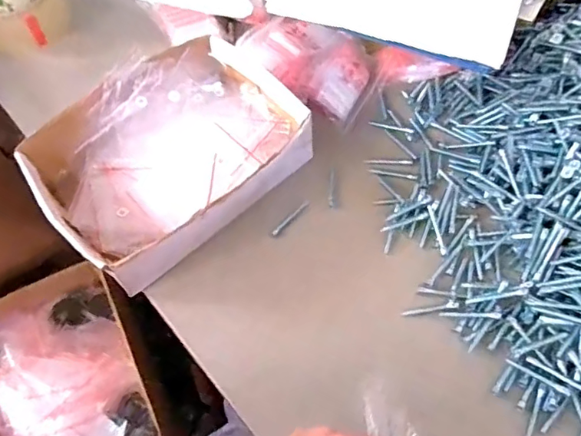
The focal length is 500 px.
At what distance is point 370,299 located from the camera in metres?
0.43

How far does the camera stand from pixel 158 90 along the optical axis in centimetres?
50.0

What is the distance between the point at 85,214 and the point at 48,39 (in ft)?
0.90

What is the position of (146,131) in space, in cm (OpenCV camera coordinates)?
(-14.3, -8.6, 49.3)

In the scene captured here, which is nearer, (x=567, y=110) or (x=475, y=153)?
(x=567, y=110)

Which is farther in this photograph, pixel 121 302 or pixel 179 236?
pixel 121 302

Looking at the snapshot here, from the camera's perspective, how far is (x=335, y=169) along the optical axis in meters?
0.49

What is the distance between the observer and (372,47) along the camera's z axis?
1.907 feet

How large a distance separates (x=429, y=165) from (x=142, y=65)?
30.1 cm

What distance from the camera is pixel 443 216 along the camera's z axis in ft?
1.50

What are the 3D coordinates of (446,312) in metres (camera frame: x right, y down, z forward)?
(0.131, 0.079, 0.416)

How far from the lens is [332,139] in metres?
0.52

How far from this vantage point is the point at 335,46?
0.55 meters

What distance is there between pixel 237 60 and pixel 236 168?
5.04 inches

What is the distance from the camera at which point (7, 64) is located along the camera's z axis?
0.58m

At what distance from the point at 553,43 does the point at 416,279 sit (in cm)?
27.3

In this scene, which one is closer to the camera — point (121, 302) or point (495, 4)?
point (495, 4)

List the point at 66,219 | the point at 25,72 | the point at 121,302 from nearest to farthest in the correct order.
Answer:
the point at 66,219, the point at 25,72, the point at 121,302

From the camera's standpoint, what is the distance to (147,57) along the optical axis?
491 mm

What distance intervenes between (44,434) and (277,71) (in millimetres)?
599

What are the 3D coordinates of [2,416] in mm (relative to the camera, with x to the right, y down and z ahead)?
(-419, 289, 723)

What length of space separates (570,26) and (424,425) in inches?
15.95

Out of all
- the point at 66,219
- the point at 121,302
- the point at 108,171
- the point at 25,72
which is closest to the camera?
the point at 66,219
